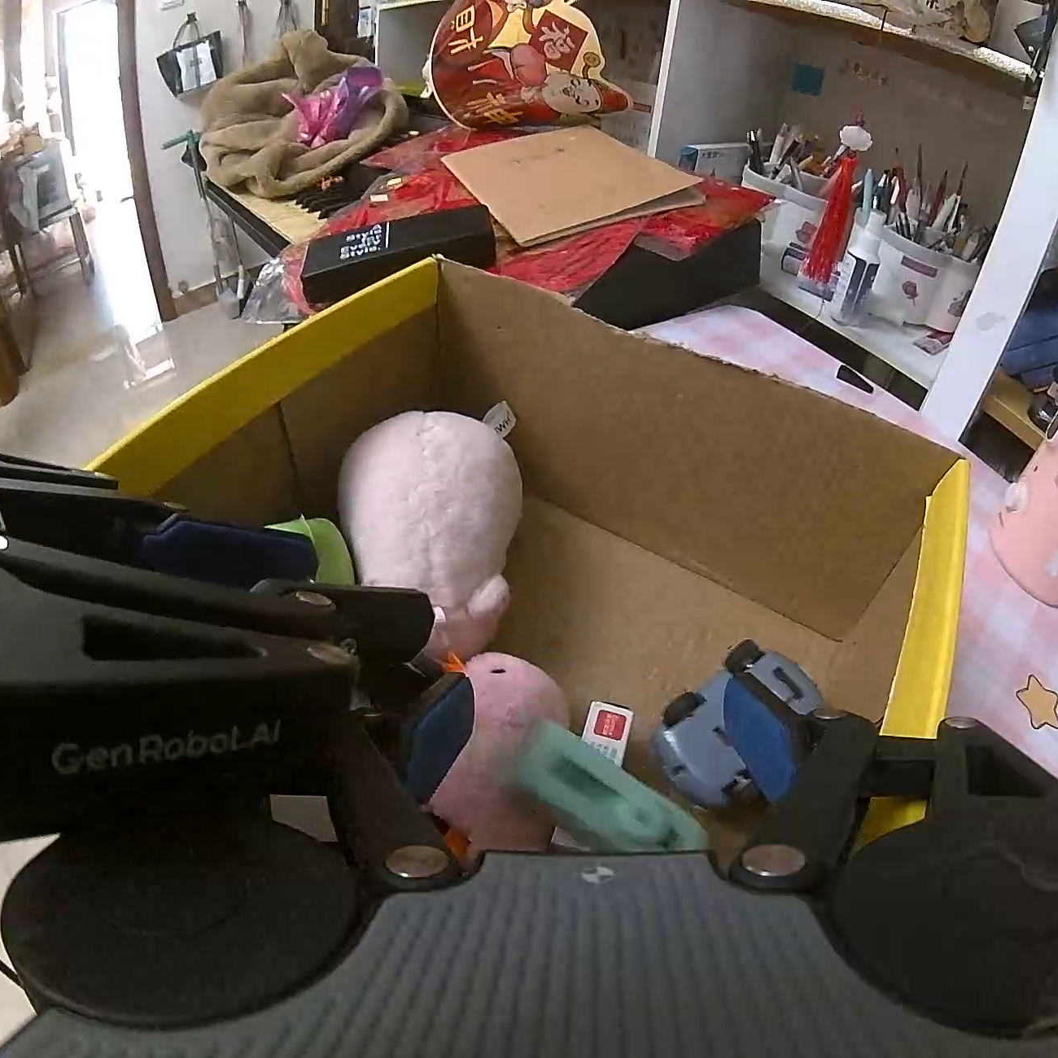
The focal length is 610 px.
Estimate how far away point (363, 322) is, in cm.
23.0
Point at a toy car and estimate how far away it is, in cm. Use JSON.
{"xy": [690, 744], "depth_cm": 19.3}
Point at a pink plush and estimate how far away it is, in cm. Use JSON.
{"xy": [428, 483], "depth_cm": 21.6}
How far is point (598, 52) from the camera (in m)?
0.499
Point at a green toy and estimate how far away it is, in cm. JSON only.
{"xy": [596, 798], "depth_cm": 17.1}
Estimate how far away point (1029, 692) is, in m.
0.268
